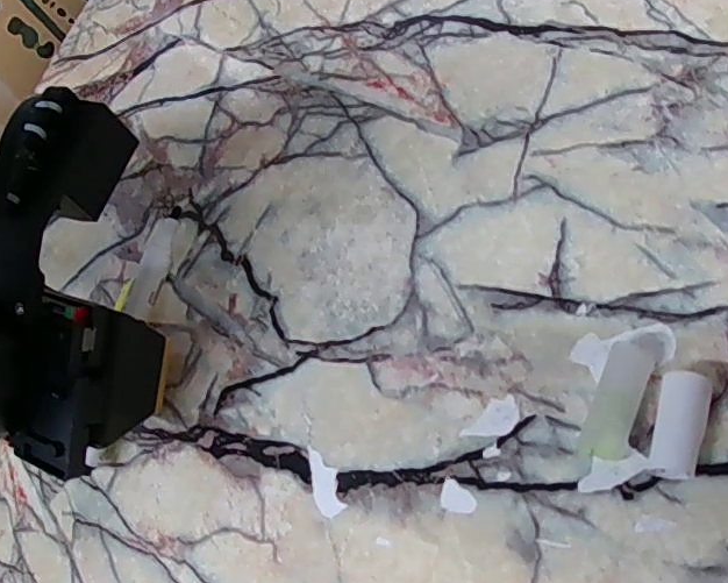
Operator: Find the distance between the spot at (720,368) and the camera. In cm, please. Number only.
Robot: 22.8
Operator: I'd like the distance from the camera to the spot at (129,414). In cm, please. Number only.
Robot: 32.7
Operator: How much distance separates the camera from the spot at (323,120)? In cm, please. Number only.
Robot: 39.3
